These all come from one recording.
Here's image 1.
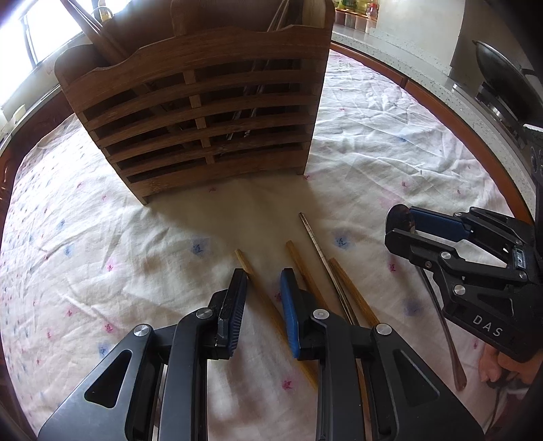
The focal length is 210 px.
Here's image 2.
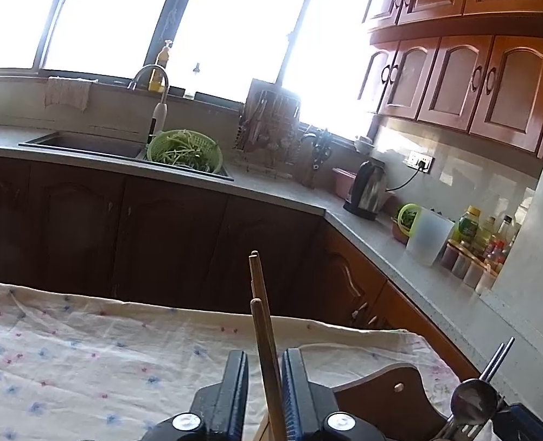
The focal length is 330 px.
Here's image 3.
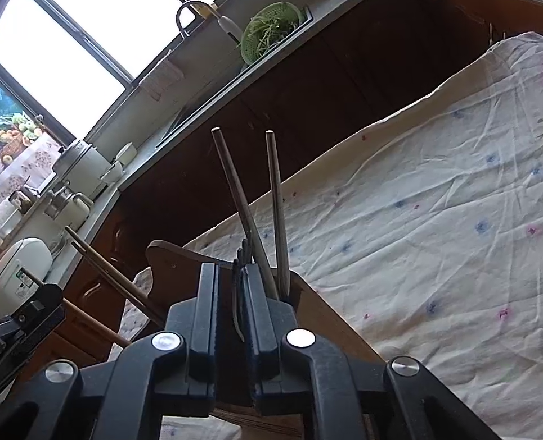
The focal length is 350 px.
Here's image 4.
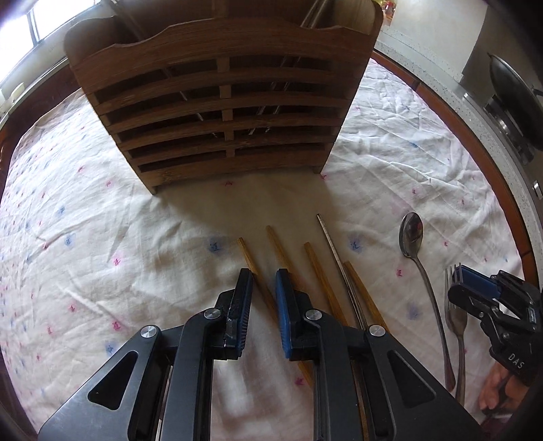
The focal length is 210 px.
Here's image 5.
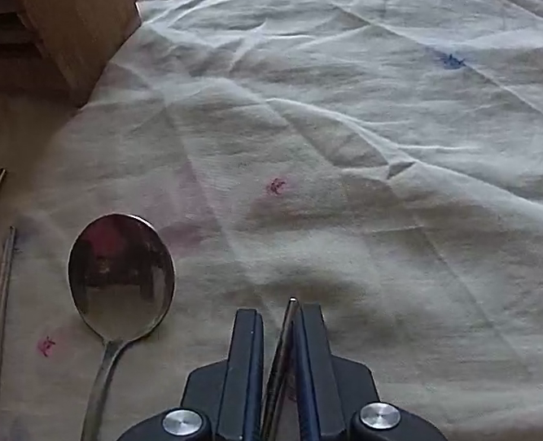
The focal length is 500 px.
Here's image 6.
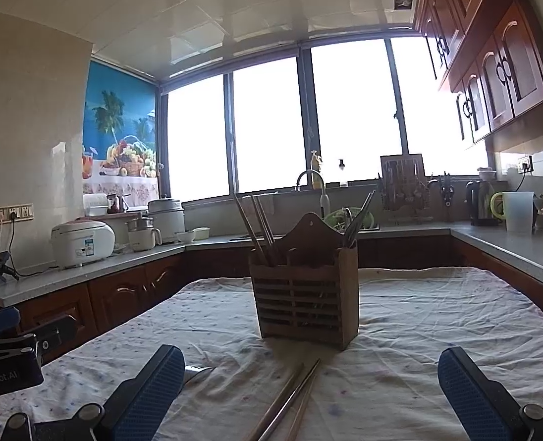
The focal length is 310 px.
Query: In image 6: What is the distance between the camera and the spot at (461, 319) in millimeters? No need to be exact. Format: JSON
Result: {"estimate_mm": 388}
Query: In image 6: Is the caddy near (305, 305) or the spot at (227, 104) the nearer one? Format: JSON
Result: {"estimate": "caddy near (305, 305)"}
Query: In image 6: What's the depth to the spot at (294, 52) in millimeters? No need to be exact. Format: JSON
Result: {"estimate_mm": 2194}
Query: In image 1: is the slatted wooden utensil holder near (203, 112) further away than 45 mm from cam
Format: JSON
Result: {"estimate": true}
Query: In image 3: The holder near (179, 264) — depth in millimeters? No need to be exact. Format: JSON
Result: {"estimate_mm": 194}
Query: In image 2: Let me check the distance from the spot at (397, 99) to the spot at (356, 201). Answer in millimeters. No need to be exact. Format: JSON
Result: {"estimate_mm": 545}
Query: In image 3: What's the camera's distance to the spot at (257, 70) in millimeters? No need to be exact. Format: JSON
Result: {"estimate_mm": 1058}
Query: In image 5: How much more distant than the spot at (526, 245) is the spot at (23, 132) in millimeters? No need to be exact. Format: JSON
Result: {"estimate_mm": 65}
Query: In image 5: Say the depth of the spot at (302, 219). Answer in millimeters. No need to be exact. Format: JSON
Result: {"estimate_mm": 145}
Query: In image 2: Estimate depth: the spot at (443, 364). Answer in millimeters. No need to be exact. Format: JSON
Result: {"estimate_mm": 522}
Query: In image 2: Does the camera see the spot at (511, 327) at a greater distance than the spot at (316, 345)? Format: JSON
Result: {"estimate": true}
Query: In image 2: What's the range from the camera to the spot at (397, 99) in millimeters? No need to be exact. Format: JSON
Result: {"estimate_mm": 1396}
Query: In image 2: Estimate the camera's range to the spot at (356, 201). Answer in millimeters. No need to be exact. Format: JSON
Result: {"estimate_mm": 1334}
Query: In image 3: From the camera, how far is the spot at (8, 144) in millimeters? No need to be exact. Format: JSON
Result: {"estimate_mm": 1669}
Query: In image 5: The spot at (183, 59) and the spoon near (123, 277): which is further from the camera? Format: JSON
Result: {"estimate": "spot at (183, 59)"}
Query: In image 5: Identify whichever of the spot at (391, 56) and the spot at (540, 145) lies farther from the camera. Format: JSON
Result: {"estimate": "spot at (391, 56)"}
